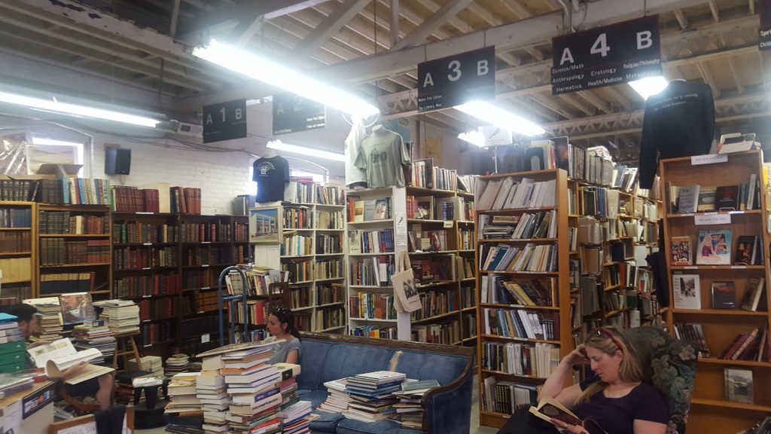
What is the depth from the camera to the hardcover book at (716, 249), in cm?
427.0
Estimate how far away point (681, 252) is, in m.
4.367
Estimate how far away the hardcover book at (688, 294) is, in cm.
433.6
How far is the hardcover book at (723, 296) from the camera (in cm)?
421.1
